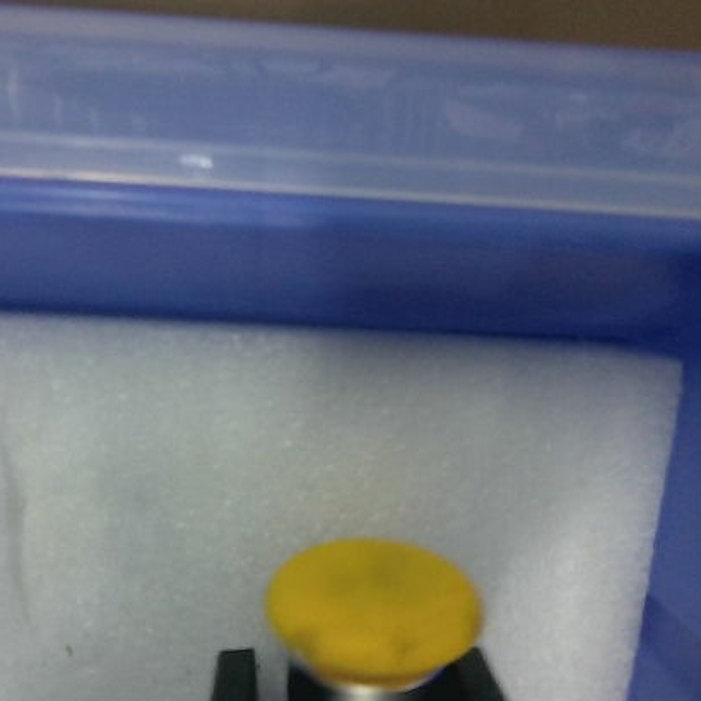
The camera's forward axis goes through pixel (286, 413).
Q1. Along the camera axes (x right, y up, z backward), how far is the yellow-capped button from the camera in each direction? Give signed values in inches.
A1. (0.6, -1.5, -5.8)

